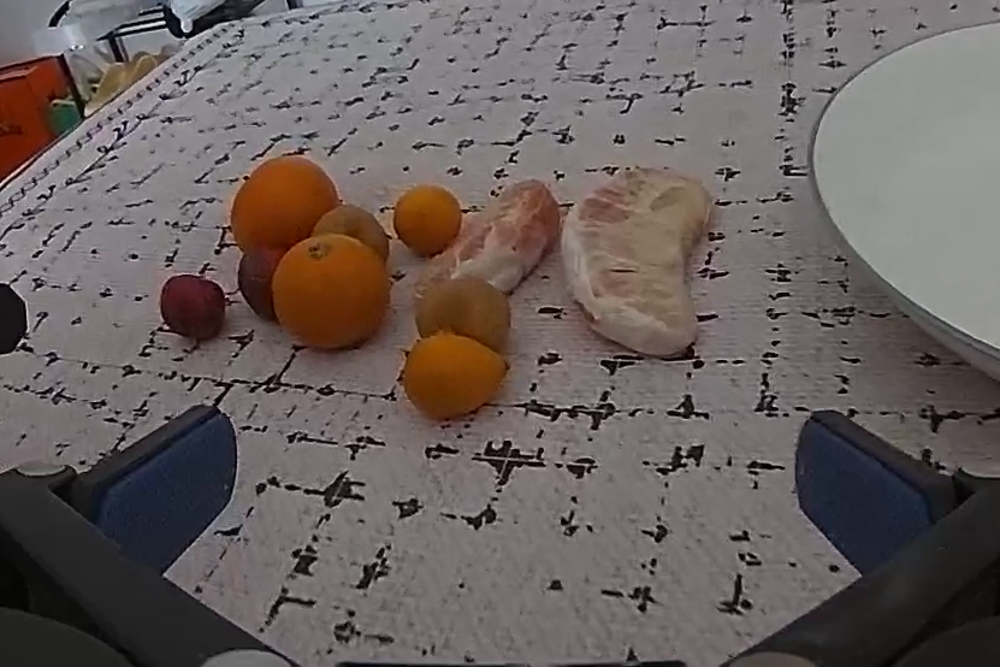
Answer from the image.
[INFO] the small orange fruit near <329, 288> width (real) (millimeters): 38
